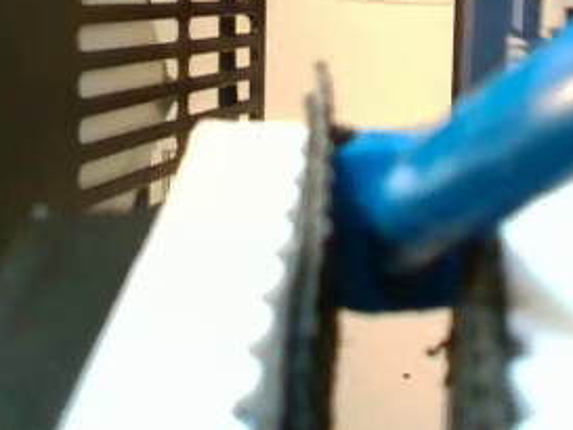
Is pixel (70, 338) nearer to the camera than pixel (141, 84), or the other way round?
Pixel (70, 338).
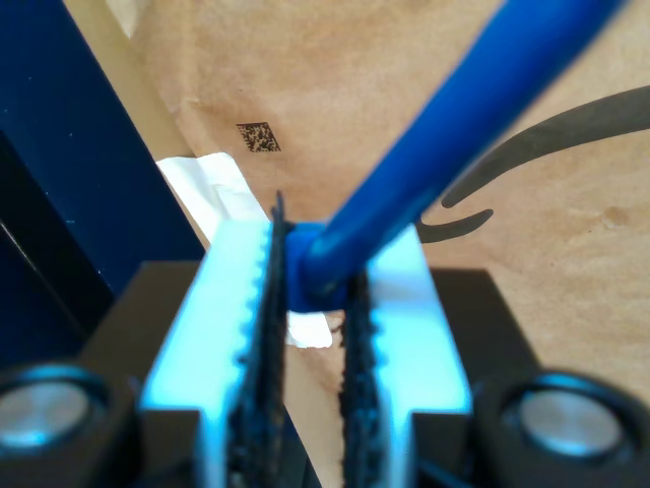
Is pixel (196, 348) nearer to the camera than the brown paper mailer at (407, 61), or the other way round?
Pixel (196, 348).
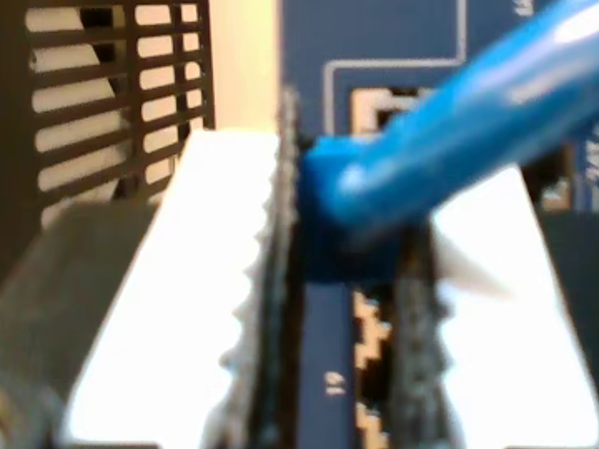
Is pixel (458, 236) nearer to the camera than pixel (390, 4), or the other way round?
Pixel (458, 236).
